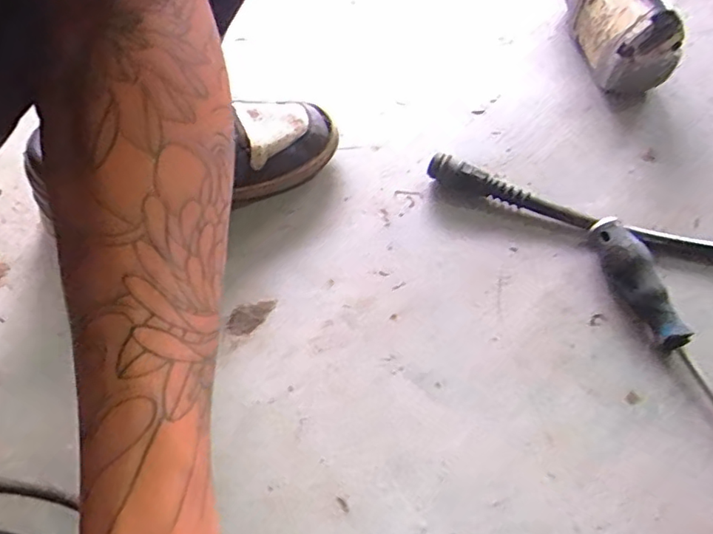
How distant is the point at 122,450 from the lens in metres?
0.19

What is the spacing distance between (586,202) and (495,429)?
23.0 cm

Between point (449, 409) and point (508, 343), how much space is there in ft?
0.24

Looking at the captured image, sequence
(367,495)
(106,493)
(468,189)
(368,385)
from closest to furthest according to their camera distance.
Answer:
1. (106,493)
2. (367,495)
3. (368,385)
4. (468,189)

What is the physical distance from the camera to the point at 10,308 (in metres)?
0.49

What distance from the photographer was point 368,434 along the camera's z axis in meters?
0.42

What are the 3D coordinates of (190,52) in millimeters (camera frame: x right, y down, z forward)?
(-62, -81, 213)

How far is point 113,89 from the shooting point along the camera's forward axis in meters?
0.20

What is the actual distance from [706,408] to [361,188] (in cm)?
32.6

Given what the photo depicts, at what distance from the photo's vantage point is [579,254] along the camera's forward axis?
1.564ft

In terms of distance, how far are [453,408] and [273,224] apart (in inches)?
8.91

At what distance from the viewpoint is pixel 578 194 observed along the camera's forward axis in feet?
1.72

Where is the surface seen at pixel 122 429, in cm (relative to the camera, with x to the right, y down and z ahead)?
(-7.8, 5.4, 18.9)

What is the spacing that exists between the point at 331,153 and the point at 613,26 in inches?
11.52

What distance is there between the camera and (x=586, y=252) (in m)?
0.47

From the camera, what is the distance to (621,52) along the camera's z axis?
53.2cm

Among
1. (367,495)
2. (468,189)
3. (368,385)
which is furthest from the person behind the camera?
(468,189)

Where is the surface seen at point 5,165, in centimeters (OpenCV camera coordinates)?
(-34.8, -10.1, 56.1)

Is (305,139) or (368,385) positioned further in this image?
(305,139)

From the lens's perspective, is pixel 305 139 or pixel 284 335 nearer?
pixel 284 335

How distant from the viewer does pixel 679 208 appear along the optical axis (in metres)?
0.51

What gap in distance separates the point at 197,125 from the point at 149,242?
0.05 metres

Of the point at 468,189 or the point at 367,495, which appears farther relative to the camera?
the point at 468,189
